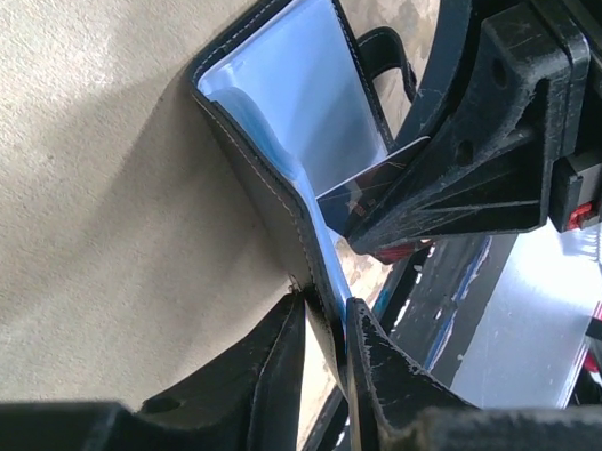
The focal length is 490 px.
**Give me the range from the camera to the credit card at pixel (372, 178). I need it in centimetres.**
18.5

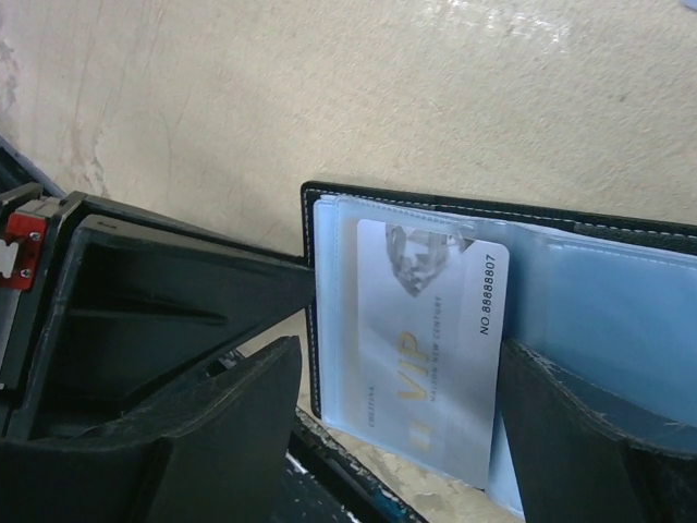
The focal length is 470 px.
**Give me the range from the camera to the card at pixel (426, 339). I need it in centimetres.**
15.4

